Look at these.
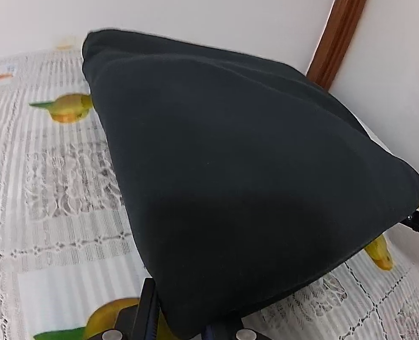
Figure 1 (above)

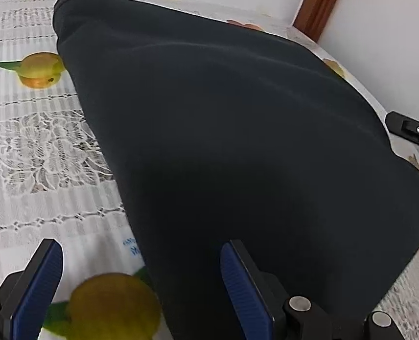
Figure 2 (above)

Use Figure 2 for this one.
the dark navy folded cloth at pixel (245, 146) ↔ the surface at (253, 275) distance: 0.100 m
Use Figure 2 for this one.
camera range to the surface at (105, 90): 0.183 m
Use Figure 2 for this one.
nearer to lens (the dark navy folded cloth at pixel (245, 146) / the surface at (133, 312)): The surface at (133, 312)
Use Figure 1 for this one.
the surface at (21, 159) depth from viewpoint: 0.170 m
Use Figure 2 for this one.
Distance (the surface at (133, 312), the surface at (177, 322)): 0.034 m
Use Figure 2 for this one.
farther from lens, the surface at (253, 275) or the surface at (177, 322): The surface at (177, 322)
